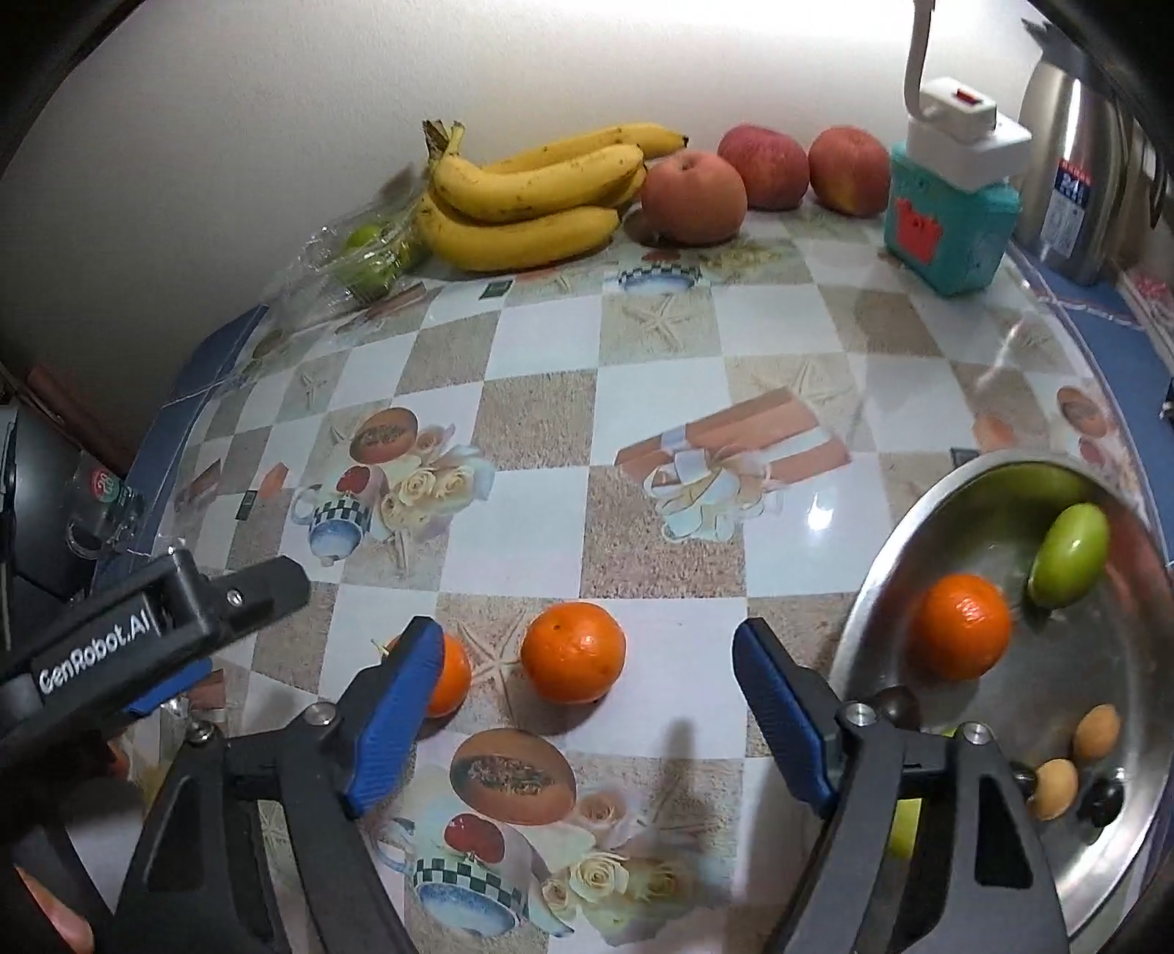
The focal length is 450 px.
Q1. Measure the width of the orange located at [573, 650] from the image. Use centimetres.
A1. 3.7cm

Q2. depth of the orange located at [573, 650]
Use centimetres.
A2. 14.2cm

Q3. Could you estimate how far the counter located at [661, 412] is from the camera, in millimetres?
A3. 211mm

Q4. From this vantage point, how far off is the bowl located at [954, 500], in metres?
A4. 0.127m

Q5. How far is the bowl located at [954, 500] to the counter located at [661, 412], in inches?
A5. 5.5in

